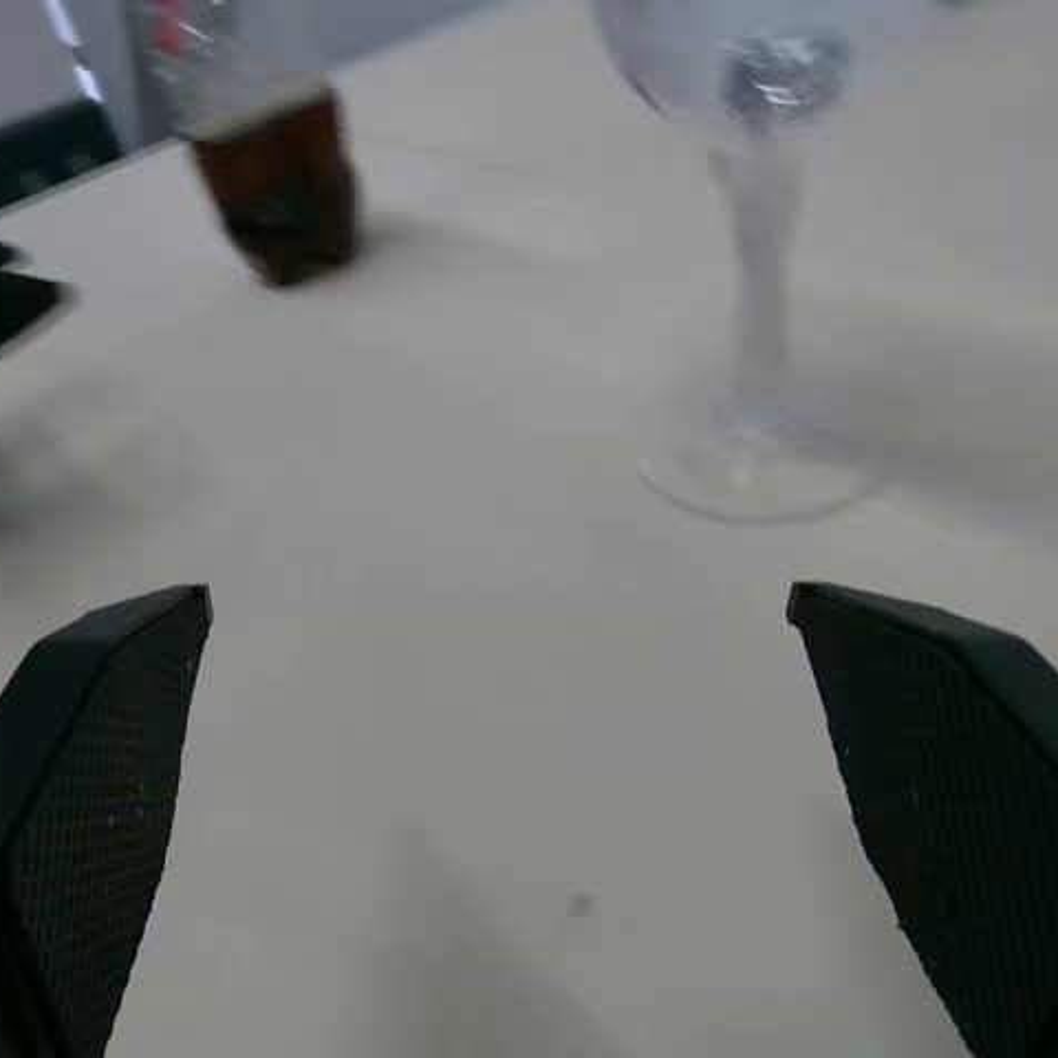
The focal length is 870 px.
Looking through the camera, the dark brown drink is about thirty-seven centimetres away.
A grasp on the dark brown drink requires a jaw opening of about six centimetres.
